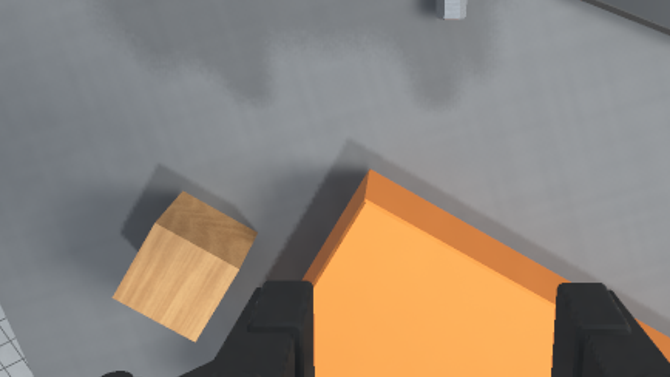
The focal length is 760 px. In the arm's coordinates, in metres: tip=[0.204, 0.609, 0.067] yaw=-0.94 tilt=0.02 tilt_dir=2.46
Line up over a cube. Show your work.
Cube: pixel (186, 266)
Spot straight below the gripper: (423, 175)
Gap right in the image ≈ -0.064 m
Gap up in the image ≈ -0.018 m
Image right, in the arm's axes = (cos(yaw), sin(yaw)) = (cos(-0.94), sin(-0.94)) = (0.590, -0.808)
Image up, in the arm's axes = (-sin(yaw), cos(yaw)) = (0.808, 0.590)
Move = gap right × image right + gap up × image up = -0.064 × (0.590, -0.808) + (-0.018) × (0.808, 0.590) = (-0.052, 0.041) m
Target = tip + move = (0.204, 0.609) + (-0.052, 0.041) = (0.152, 0.650) m
Length of the move = √((-0.052)² + 0.041²) = 0.066 m
Already lined up (within 0.02 m)? 0.066 ≥ 0.02, so no
